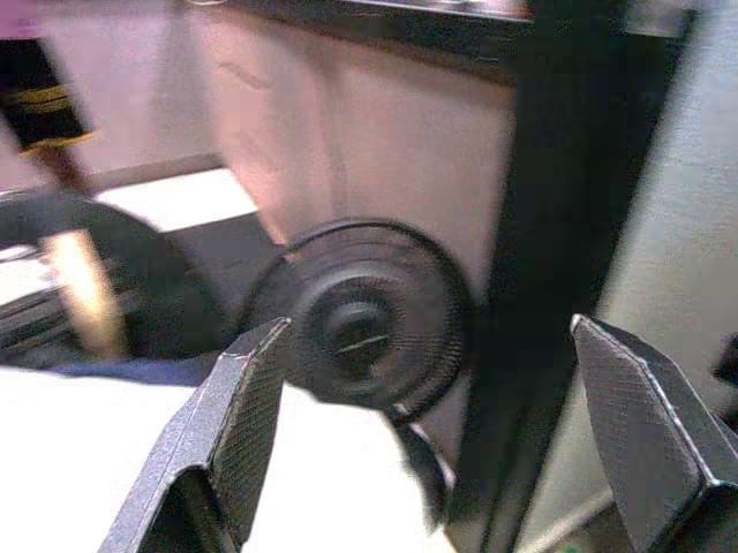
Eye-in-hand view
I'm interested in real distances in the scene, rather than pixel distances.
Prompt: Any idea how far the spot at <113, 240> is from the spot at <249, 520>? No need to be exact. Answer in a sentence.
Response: The distance is about 375mm.

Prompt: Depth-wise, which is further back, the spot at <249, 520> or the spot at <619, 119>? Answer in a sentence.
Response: The spot at <619, 119> is deeper.

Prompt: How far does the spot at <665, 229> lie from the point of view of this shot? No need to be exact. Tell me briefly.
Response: Roughly 405mm.

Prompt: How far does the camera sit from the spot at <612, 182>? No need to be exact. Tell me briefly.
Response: Around 363mm.

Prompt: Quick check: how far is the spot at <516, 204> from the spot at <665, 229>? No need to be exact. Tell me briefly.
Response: Around 127mm.

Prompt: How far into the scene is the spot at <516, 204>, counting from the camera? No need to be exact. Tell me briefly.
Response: Approximately 441mm.

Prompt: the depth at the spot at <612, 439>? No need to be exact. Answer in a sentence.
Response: I'd say 92mm.

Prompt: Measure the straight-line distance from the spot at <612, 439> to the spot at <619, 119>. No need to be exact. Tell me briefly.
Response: roughly 313mm

